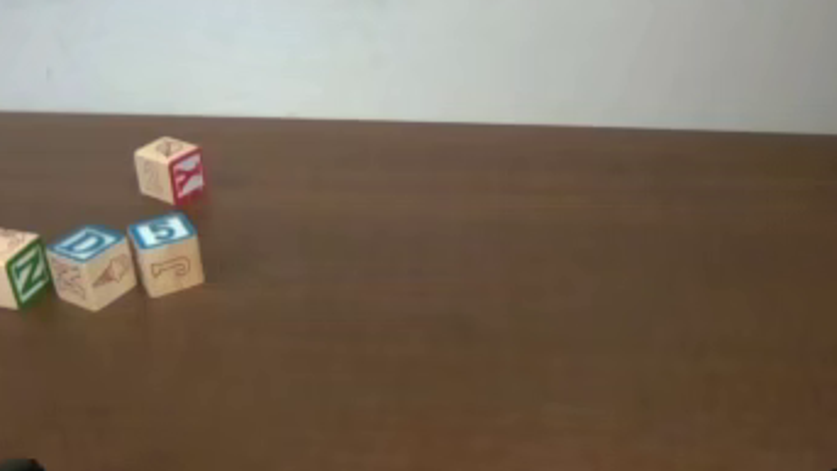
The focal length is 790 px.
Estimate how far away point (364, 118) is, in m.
0.635
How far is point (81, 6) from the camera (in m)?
0.604
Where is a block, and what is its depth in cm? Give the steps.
Position in the image: (86, 255)
Opposite edges: (53, 281), (130, 255)
Size in pixels = √((130 − 53)² + (281 − 255)²) = 81 px
Real size ≈ 4.0 cm
Distance = focal length × real size ÷ size in pixels = 790 × 4.0 ÷ 81 = 39.0 cm
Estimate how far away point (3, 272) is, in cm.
39.8
